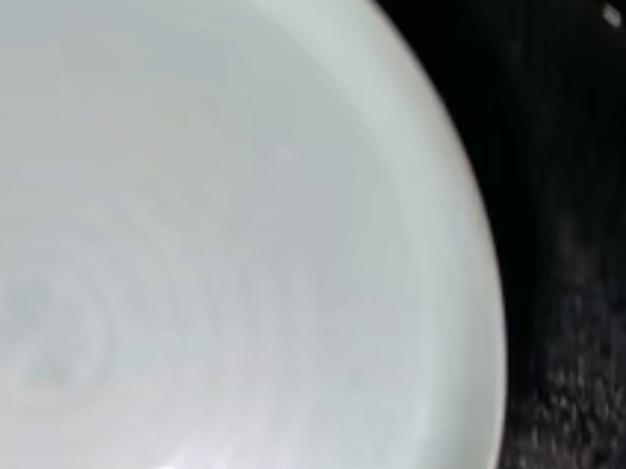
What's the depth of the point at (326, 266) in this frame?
About 7.0 inches from the camera.

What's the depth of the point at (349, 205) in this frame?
About 6.9 inches from the camera.

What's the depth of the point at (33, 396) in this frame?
About 7.7 inches from the camera.

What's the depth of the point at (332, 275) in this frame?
About 7.0 inches from the camera.

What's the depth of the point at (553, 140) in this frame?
About 6.7 inches from the camera.

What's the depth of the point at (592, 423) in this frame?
About 6.7 inches from the camera.

